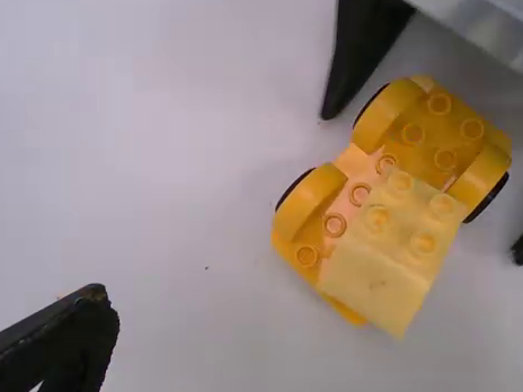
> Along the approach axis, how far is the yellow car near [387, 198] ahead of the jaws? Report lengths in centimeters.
About 6.5 cm
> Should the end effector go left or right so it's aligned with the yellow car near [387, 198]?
Right
